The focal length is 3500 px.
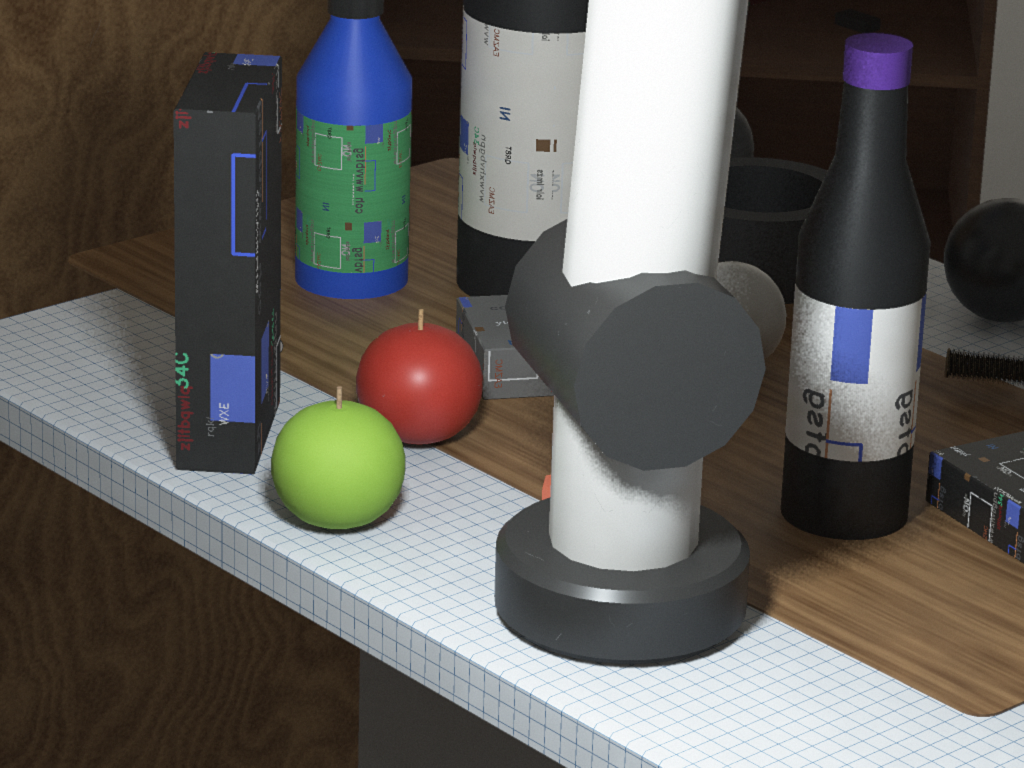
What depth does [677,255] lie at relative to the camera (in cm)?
145.3

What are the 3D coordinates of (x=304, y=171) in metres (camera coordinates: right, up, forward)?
(-0.111, 0.113, 1.868)

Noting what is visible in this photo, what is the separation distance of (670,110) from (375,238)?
46.7 centimetres

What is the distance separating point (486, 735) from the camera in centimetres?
323.3

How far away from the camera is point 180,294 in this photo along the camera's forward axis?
163.9 centimetres

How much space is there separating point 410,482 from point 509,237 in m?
0.233

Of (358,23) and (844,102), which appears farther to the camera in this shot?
(358,23)

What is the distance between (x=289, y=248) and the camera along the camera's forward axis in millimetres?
1950

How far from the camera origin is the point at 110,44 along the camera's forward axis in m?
2.190

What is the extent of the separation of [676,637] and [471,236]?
1.426 feet

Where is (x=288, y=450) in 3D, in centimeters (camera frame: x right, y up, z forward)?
(-10.2, -3.0, 159.6)

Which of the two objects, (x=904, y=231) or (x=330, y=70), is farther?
(x=330, y=70)

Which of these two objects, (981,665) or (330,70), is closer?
(981,665)

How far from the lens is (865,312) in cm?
157.8

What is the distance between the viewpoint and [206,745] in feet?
7.999

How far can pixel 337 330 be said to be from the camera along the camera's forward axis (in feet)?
6.038
